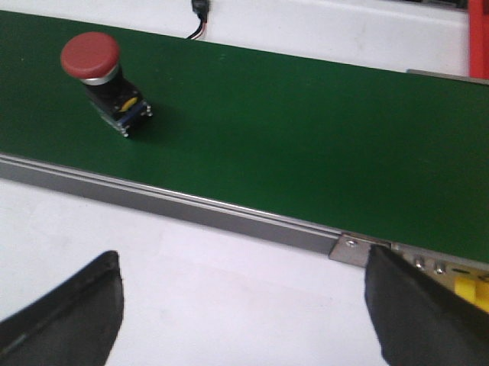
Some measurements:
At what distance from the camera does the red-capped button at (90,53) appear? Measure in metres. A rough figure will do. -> around 0.23 metres
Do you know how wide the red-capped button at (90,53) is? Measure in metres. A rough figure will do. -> around 0.03 metres
